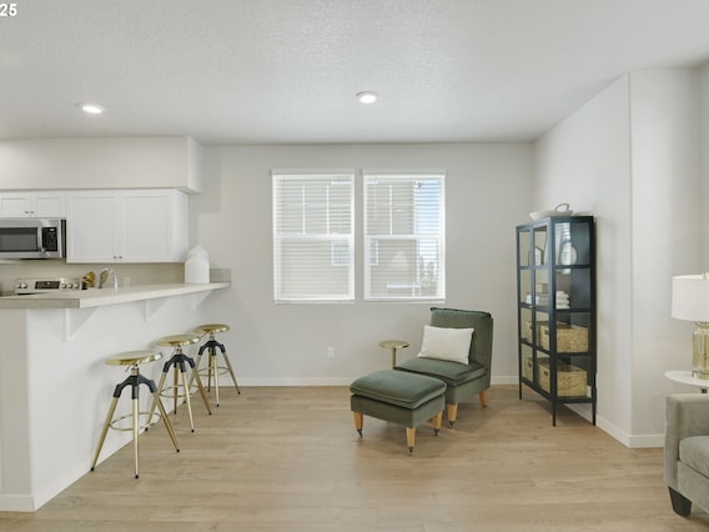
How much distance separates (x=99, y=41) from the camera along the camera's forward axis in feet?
7.82

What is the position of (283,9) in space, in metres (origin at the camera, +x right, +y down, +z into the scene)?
(-0.37, -1.34, 2.10)

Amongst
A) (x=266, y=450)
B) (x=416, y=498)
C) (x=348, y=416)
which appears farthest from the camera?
(x=348, y=416)

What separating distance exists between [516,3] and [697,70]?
1.82 metres

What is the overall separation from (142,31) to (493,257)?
3.72m

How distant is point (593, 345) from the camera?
3313 millimetres

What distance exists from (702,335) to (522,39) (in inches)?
84.0

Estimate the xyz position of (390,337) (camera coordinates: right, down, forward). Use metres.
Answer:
(0.40, 0.80, 4.48)

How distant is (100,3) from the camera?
2.04 m

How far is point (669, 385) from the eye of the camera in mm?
2899

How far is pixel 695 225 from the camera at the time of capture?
9.37 ft

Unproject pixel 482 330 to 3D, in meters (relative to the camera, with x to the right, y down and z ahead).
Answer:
(1.19, 0.60, 3.72)

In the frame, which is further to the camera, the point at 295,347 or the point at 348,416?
the point at 295,347

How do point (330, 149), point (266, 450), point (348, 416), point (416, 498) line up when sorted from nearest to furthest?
point (416, 498), point (266, 450), point (348, 416), point (330, 149)

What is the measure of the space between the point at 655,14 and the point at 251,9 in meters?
2.19

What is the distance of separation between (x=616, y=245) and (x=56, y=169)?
5.26m

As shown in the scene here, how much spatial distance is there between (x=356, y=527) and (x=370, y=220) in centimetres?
305

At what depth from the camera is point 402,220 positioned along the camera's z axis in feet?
14.7

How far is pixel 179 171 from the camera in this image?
4129mm

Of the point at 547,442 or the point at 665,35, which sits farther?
the point at 547,442

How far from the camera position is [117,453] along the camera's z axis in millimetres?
2952

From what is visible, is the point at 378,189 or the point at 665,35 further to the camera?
the point at 378,189

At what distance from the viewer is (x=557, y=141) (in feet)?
12.9
